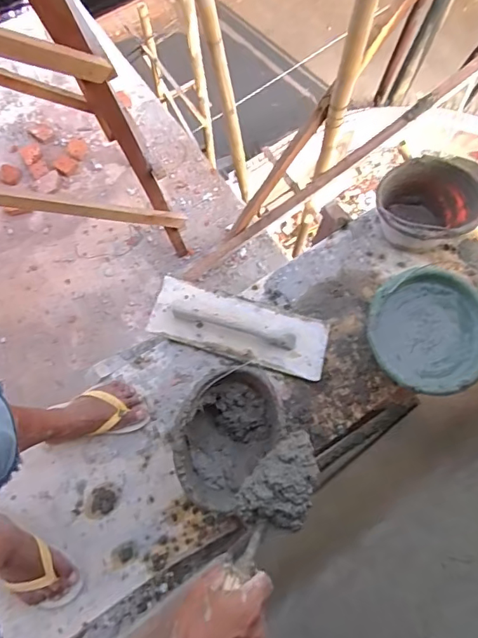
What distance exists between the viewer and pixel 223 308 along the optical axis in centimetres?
116.4

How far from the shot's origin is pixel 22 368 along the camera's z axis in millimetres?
2269

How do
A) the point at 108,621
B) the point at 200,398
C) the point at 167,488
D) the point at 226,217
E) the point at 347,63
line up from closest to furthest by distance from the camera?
the point at 200,398 → the point at 167,488 → the point at 347,63 → the point at 108,621 → the point at 226,217

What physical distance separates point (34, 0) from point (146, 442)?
1.049 m

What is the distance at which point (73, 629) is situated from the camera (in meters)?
1.059

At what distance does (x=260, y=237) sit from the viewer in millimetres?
2399

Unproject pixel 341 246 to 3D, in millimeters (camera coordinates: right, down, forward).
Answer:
(262, -199, 1220)

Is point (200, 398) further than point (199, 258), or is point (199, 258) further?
point (199, 258)

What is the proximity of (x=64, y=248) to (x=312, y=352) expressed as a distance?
167.1 cm

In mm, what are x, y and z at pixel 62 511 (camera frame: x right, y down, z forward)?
(-378, 393, 1092)

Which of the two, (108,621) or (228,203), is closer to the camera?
(108,621)

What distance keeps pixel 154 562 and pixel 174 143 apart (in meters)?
2.037

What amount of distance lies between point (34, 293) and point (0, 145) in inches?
34.33

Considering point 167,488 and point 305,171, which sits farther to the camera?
point 305,171

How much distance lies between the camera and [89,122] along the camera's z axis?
240.1 centimetres

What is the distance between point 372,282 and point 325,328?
176 mm

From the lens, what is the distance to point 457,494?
3.332 feet

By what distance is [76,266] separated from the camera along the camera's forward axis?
7.816 ft

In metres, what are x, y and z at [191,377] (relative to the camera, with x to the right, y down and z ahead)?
(-0.112, 0.121, 1.147)

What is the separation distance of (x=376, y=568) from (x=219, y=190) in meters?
1.903

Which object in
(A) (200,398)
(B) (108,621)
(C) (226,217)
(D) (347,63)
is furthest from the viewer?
(C) (226,217)

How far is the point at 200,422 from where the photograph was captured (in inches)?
41.86

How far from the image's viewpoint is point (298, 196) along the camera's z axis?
205.5cm
